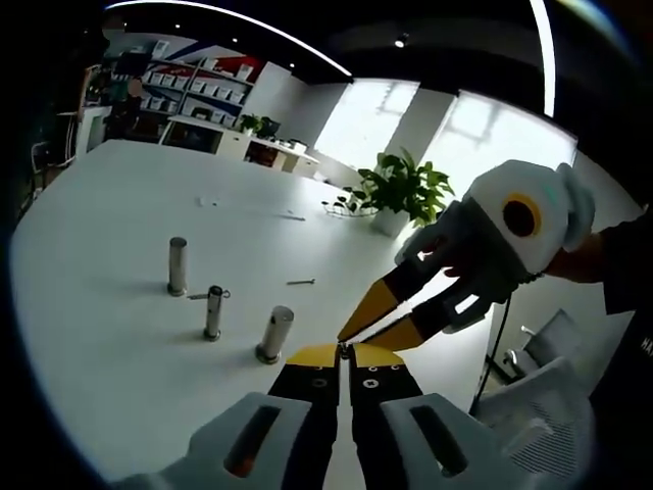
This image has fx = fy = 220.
Input: What distance is there between the point at (470,104) and the point at (216,114) (m)? Format: JSON
Output: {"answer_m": 4.8}
Input: What distance is there between the point at (266,263) and the point at (323,139) (m)? Format: JSON
Output: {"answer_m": 4.4}
Input: What distance is there between the point at (448,109) and the point at (192,106) (m)? Format: JSON
Output: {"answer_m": 4.8}
Input: How far is the point at (323,139) beyond the point at (212,405) as seen from the camera (m)? Format: JSON
Output: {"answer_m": 3.9}
Input: Estimate the camera's range to the point at (448,109). (in m) Format: JSON
Output: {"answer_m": 2.3}
